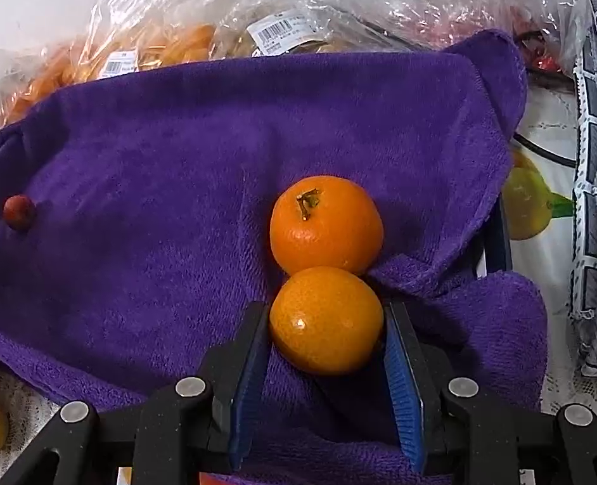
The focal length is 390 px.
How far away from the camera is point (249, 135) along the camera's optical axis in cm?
22.6

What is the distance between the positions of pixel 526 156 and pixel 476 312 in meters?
0.122

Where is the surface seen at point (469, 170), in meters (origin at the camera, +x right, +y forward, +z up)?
(0.069, 0.146, 0.028)

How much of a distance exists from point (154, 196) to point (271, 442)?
0.520 feet

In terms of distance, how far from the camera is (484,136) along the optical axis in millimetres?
146

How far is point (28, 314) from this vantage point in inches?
6.77

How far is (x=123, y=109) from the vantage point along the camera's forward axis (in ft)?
0.874

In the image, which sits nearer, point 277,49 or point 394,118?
point 394,118

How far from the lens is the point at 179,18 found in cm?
29.5

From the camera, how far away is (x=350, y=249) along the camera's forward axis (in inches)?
5.21

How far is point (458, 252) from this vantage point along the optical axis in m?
0.122

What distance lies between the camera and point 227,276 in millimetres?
166

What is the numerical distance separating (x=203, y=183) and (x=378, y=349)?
138 millimetres

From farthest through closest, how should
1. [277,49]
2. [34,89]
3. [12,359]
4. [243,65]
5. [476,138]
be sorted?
1. [34,89]
2. [277,49]
3. [243,65]
4. [476,138]
5. [12,359]

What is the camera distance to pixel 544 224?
157mm

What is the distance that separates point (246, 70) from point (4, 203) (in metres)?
0.209

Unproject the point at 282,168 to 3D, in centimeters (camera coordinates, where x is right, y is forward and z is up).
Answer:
(-0.8, 20.0, 3.8)

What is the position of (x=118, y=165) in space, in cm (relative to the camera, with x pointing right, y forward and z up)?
(-12.2, 23.8, 5.0)

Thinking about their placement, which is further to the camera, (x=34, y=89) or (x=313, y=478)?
(x=34, y=89)

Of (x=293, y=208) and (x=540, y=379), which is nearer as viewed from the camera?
(x=540, y=379)

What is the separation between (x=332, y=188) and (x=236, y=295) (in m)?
0.060

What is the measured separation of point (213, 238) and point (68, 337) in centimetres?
8.8

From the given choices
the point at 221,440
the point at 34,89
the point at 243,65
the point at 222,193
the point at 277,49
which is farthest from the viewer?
the point at 34,89
